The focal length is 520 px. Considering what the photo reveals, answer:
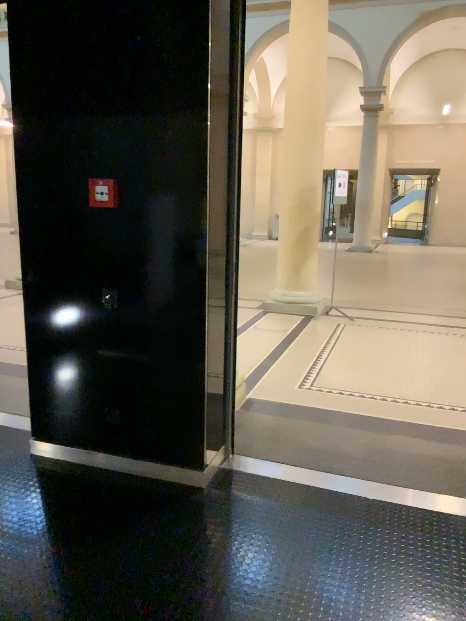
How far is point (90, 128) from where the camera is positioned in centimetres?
247

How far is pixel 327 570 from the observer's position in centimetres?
209

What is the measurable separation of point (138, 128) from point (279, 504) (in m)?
1.90

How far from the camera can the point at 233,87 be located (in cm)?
250

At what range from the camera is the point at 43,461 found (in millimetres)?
2824

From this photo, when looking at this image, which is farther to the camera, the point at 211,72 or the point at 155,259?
the point at 155,259

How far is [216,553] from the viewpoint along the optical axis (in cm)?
217

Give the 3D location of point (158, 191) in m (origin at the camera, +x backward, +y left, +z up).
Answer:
(-2.42, 0.35, 0.52)

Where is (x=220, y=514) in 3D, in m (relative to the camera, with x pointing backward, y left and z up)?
(-2.43, 0.05, -0.99)

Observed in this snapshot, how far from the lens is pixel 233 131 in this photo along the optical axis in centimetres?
259

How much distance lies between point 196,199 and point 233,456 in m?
1.47

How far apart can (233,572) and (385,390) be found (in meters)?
2.29

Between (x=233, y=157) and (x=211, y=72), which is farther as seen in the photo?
(x=233, y=157)

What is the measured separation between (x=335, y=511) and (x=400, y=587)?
48cm

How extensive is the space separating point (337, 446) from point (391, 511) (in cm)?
67

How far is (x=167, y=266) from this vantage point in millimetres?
2498

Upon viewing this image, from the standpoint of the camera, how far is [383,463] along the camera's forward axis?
9.52ft

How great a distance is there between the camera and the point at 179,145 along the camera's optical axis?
235 cm

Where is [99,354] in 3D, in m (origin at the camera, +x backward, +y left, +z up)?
(-2.69, 0.69, -0.26)

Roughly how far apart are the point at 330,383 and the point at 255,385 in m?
0.61
